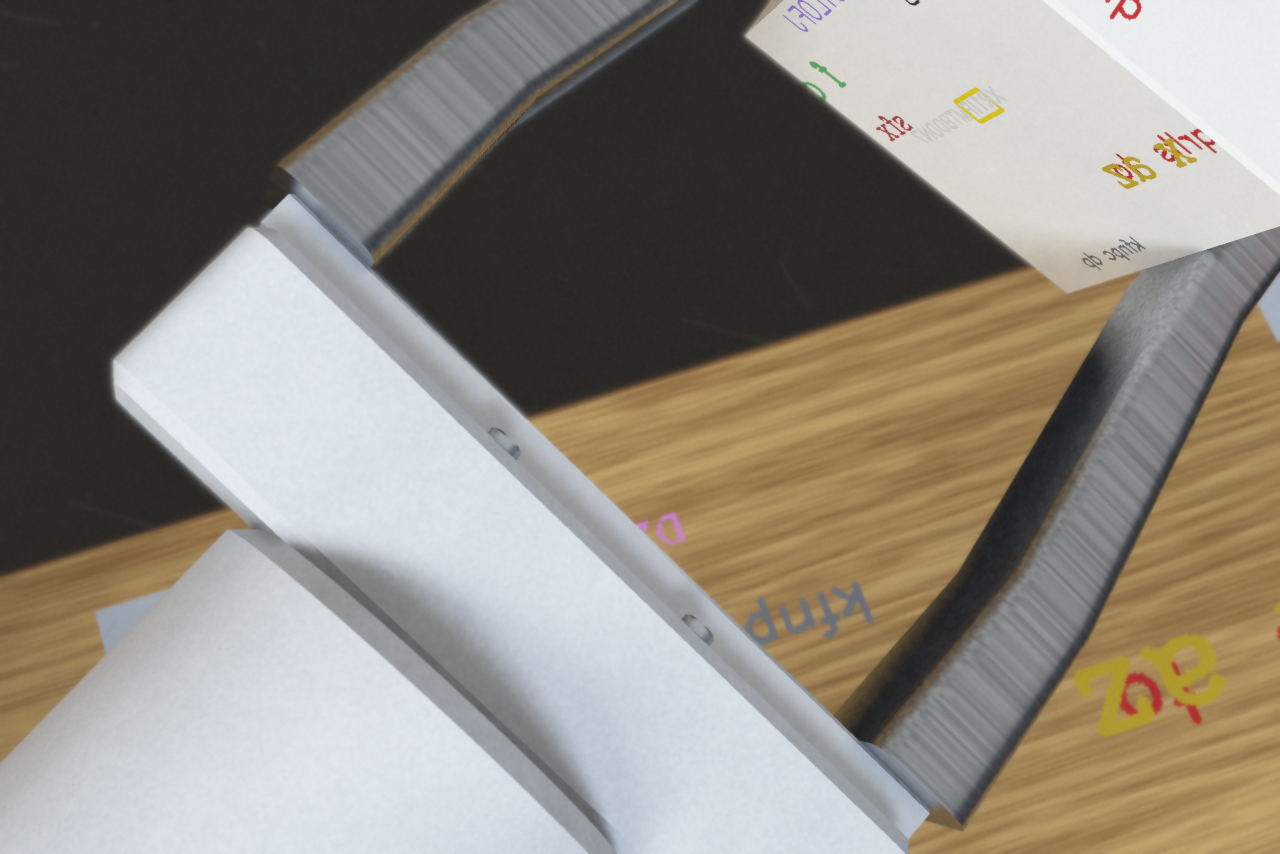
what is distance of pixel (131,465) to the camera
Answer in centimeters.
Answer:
117.6
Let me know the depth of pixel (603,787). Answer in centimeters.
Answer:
25.1
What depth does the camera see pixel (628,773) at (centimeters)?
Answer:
25.2
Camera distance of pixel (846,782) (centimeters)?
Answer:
26.0
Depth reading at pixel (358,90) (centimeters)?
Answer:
128.6
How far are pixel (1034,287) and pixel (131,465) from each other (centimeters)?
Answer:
75.0
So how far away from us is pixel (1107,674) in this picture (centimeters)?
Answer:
49.6
